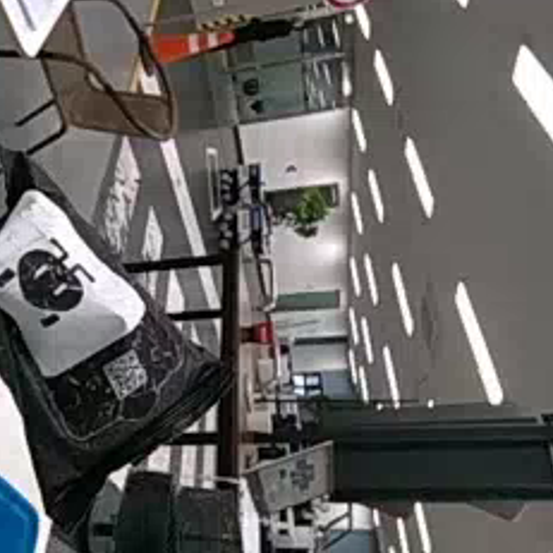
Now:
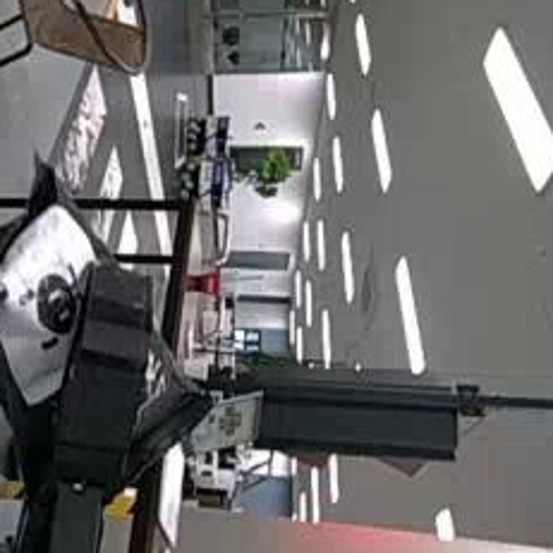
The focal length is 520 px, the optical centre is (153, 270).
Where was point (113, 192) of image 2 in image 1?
[155, 252]
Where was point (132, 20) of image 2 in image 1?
[156, 90]
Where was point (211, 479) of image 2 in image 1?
[289, 539]
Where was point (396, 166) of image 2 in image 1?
[437, 190]
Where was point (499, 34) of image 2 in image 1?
[523, 51]
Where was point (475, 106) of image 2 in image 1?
[510, 122]
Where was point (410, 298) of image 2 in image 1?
[475, 324]
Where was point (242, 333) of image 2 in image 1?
[302, 378]
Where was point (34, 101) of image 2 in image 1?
[72, 175]
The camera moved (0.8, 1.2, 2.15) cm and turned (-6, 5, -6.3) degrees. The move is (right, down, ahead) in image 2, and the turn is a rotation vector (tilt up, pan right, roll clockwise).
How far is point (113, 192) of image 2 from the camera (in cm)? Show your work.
Match in image 1: (155, 252)
Lens distortion: small
Without the rotation = (155, 252) rotated by (6, -5, 6.3) degrees = (114, 195)
Shift in y = 195 - 192 = 3 px, too small to triangulate
Depth ~ 427.3 cm
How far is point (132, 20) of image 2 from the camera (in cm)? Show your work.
Match in image 1: (156, 90)
Lens distortion: small
Without the rotation = (156, 90) rotated by (6, -5, 6.3) degrees = (133, 25)
Shift in y = 25 - 20 = 5 px, too small to triangulate
Depth ~ 478.0 cm
